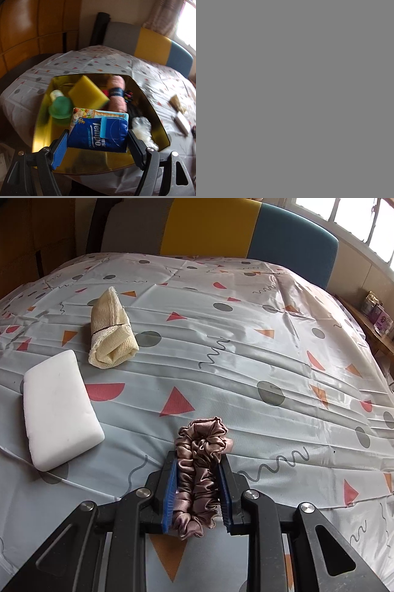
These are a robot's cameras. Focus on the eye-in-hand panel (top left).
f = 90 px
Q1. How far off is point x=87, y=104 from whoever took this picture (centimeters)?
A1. 19.5 centimeters.

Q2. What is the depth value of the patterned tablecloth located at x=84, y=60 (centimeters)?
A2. 52.3 centimeters.

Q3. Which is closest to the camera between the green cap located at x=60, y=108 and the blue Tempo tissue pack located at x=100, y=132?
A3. The blue Tempo tissue pack.

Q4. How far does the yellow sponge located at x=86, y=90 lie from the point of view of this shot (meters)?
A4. 0.215 meters.

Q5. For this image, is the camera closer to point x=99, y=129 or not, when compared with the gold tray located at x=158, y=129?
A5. Yes.

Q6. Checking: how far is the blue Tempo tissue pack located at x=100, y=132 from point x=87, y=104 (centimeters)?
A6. 10.7 centimeters.

